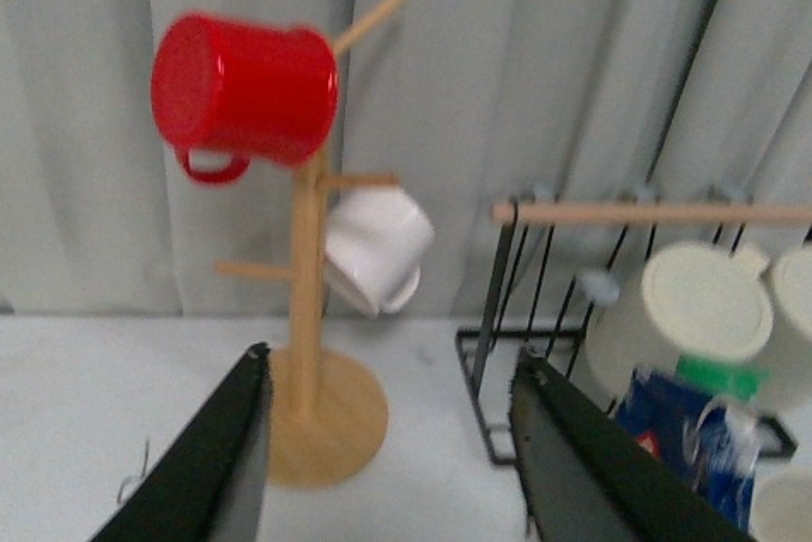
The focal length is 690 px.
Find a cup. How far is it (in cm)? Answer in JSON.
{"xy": [241, 89], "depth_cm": 31.2}
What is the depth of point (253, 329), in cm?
58.3
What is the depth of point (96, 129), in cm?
46.4
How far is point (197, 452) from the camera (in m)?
0.075
